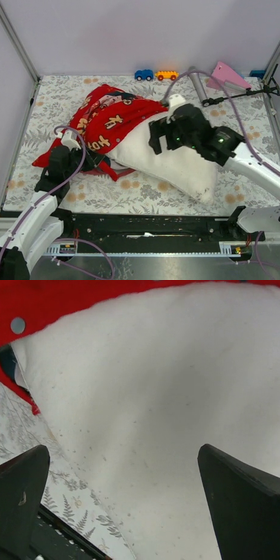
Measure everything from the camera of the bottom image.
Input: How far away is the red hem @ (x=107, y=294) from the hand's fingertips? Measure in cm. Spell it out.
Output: thirteen centimetres
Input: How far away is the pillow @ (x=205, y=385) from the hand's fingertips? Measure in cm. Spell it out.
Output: eight centimetres
